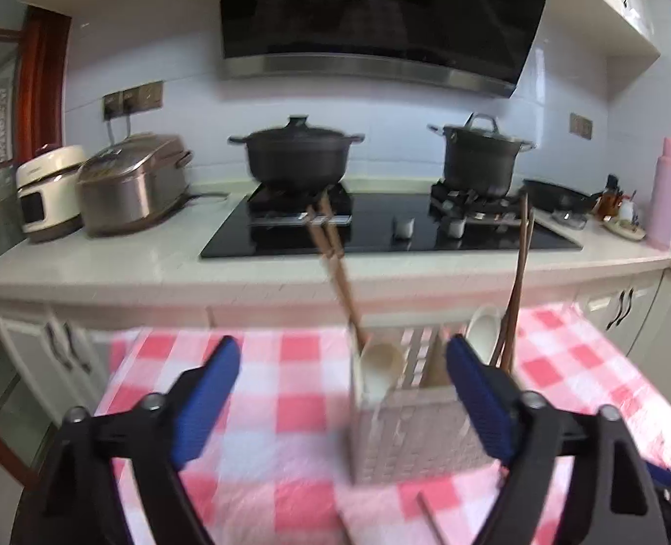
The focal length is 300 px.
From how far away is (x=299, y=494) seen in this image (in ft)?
0.735

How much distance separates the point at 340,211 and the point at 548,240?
47.4 cm

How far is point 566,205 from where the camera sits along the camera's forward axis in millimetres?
769

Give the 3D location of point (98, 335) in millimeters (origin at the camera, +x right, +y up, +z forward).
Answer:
(-456, -127, 444)

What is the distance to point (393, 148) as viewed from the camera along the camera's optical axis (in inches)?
35.62

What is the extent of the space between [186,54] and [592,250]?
1265 mm

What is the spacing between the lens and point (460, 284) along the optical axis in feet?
1.419

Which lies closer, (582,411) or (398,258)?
(582,411)

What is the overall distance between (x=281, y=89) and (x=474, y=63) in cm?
59.6

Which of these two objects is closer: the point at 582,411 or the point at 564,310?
the point at 582,411

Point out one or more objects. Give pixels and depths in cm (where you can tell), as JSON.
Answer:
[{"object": "white perforated caddy", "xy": [418, 433], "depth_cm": 18.4}, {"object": "counter", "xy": [99, 267], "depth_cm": 42.6}, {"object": "pink flask", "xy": [669, 193]}]

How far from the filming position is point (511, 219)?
25.52 inches

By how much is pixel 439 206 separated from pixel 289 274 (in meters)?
0.501

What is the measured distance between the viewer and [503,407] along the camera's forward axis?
0.230 ft

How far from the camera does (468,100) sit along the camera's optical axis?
842mm

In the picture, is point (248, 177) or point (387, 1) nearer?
point (387, 1)

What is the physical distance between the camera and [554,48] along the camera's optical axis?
0.728m

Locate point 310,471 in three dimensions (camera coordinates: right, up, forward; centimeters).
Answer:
(-2.5, -19.3, 24.8)
